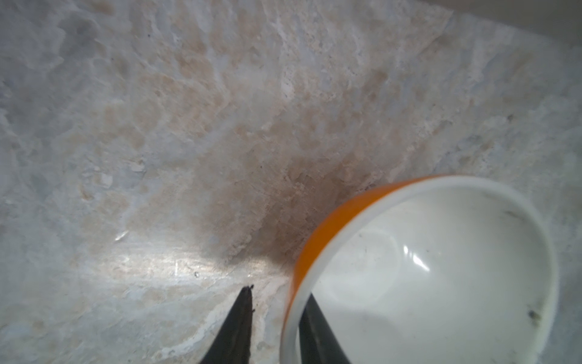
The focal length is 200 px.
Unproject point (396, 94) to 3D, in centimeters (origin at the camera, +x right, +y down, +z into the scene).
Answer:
(7.1, -4.8, 11.9)

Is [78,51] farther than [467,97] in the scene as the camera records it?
No

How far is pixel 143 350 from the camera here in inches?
4.79

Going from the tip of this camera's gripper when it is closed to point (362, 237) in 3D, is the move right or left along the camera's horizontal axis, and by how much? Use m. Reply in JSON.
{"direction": "right", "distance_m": 0.053}

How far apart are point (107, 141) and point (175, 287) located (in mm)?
82

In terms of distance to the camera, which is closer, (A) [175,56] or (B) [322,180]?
(A) [175,56]

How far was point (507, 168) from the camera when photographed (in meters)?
0.140

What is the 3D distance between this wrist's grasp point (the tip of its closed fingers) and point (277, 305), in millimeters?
43

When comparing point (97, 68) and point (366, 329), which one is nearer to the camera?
point (97, 68)

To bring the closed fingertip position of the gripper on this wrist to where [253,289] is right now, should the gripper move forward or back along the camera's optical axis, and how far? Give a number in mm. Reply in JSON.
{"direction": "forward", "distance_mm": 31}

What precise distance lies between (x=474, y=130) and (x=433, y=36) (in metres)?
0.062

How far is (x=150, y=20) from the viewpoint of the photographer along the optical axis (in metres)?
0.095

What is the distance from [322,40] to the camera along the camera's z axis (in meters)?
0.108

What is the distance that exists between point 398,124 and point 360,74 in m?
0.037

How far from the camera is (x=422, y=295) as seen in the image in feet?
0.392

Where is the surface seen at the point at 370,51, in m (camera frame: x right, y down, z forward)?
(0.053, -0.067, 0.112)

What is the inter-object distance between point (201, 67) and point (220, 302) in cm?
12.4

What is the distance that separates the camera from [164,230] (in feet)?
0.366

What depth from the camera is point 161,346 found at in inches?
4.83

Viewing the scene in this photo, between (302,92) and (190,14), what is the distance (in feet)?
0.209

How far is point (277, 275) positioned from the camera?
4.98 inches

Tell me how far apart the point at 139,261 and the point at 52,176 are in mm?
56

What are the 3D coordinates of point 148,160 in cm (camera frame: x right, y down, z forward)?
(-6.5, -1.0, 10.5)

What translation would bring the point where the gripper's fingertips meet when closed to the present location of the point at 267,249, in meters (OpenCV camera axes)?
(-0.004, -0.012, 0.028)

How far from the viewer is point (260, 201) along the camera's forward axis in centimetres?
11.7
